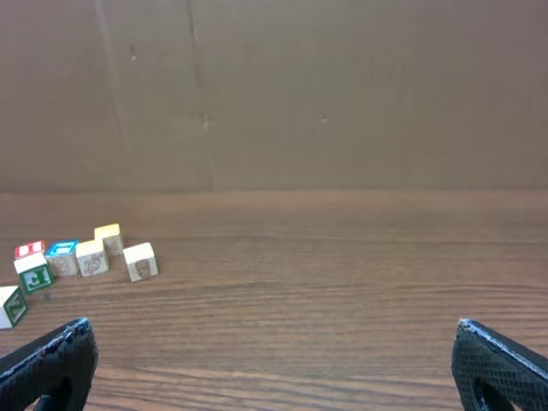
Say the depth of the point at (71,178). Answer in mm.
678
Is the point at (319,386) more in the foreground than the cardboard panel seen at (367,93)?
yes
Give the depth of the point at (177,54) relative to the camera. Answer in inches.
22.1
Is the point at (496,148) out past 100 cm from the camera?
no
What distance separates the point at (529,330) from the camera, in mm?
331
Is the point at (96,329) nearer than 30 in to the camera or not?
yes
